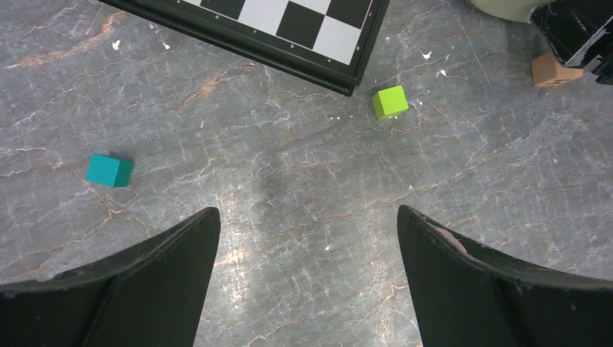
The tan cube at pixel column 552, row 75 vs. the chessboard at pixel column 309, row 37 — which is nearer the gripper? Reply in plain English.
The chessboard is nearest.

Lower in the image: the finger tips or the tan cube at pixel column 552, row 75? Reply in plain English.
The finger tips are lower in the image.

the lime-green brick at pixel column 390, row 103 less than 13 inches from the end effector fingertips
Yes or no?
Yes.

